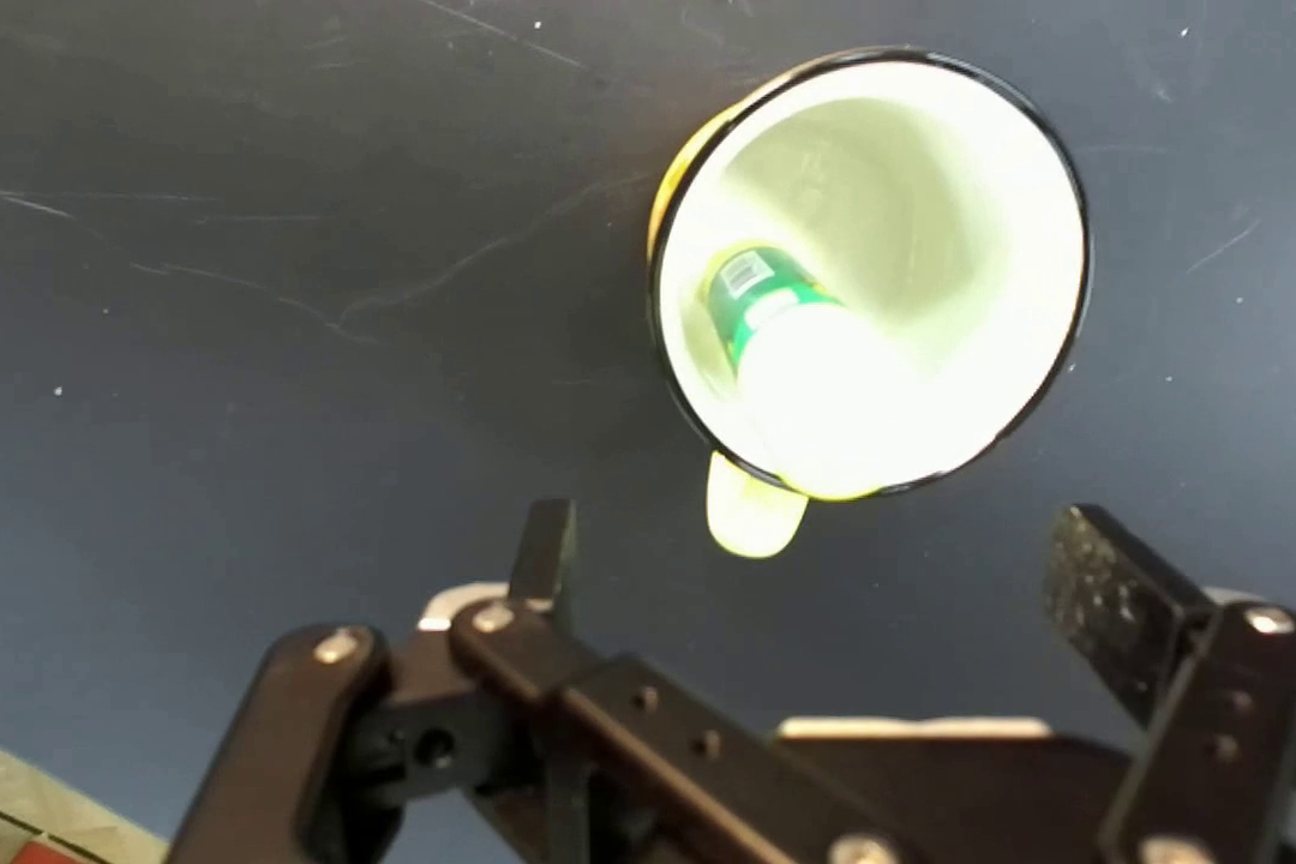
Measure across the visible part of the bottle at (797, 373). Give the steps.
Real size ≈ 3.0 cm
Edges: (739, 398), (881, 337)
Apparent size = √((881 − 739)² + (398 − 337)²) = 155 px
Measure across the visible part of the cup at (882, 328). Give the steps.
Real size ≈ 9.3 cm
Edges: (769, 83), (949, 472)
Apparent size = √((949 − 769)² + (472 − 83)²) = 429 px
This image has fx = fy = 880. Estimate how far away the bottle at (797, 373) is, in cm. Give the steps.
Depth = focal length × real size / apparent size = 880 × 3.0 / 155 = 17.0 cm
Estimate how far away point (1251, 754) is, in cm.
8.4
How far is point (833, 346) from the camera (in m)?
0.171
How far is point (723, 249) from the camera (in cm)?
25.5
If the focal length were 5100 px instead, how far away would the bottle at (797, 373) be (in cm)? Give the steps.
Depth = focal length × real size / apparent size = 5100 × 3.0 / 155 = 98.7 cm
